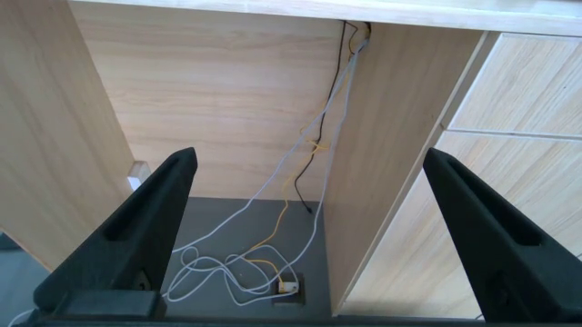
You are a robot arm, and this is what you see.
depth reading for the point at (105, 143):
957 mm
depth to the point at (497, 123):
391 mm
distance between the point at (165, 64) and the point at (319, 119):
488 mm
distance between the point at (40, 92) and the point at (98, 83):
221 mm
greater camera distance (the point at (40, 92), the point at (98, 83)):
the point at (98, 83)
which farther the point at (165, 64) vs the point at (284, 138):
the point at (284, 138)
